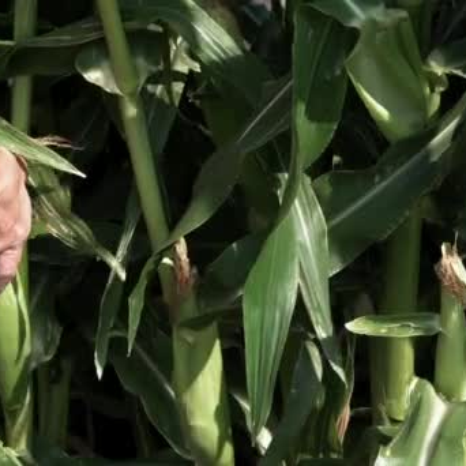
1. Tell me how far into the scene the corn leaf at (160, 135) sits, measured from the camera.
1.75 metres
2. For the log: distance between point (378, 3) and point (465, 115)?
0.17 metres
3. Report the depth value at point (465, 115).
1.67 metres
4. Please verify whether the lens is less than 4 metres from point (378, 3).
Yes
